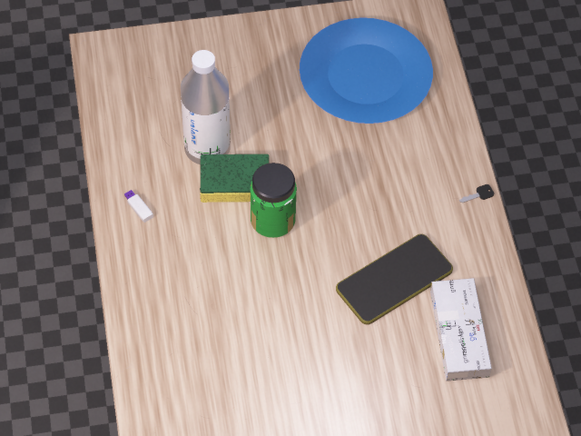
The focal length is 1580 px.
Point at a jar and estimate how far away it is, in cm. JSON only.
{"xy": [273, 200], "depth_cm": 207.0}
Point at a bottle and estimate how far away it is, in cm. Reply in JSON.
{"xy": [205, 108], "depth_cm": 210.0}
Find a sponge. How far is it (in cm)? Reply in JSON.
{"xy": [228, 176], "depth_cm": 216.7}
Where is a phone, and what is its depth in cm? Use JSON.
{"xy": [393, 279], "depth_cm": 210.8}
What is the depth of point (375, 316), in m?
2.08
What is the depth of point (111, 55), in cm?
231.5
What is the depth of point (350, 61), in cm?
231.3
